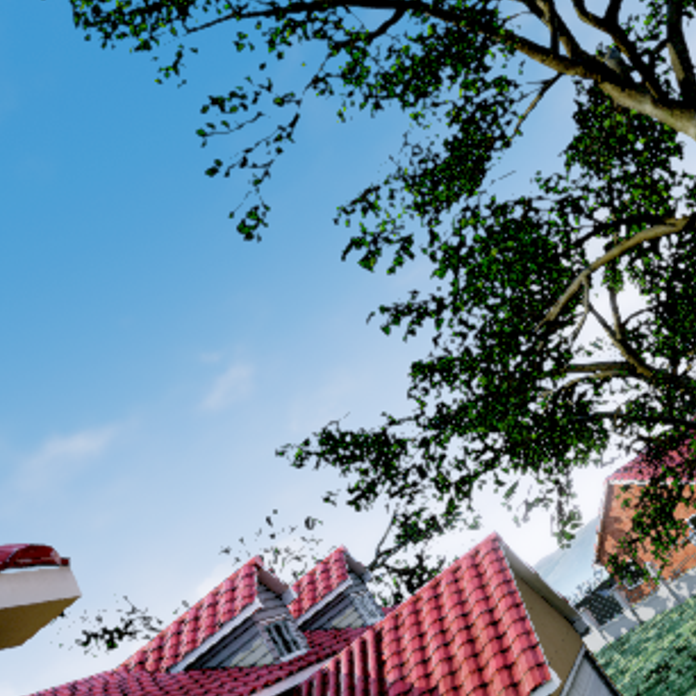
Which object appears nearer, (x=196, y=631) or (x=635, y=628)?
(x=196, y=631)

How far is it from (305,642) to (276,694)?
3724 mm

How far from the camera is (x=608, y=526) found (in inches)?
1623

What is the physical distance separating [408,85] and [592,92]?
9.11 meters

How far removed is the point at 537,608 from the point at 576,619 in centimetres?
266

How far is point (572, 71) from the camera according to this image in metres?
11.6

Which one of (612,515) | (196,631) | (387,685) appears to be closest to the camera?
(387,685)

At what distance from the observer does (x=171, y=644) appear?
64.7ft

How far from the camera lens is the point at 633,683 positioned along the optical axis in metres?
25.5

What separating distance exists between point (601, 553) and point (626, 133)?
1358 inches

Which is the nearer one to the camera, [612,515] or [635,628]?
[635,628]

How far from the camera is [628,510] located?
39.5 meters

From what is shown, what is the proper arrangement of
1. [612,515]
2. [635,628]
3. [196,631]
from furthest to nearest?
[612,515]
[635,628]
[196,631]

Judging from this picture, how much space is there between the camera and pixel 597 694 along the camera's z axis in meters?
15.5

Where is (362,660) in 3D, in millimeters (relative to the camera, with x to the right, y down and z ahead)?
(461, 6651, 15955)

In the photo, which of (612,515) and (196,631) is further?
(612,515)

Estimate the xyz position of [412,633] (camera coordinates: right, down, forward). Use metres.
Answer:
(1.48, 5.88, 15.32)

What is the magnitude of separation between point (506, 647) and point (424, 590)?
132 inches

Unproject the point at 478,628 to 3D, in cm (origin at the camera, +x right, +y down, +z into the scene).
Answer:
(261, 532, 1392)

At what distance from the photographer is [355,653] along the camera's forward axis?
16.3 meters

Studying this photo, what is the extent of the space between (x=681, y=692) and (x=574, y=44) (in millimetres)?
19015

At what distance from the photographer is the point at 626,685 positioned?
26170 mm

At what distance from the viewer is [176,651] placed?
19.4 metres
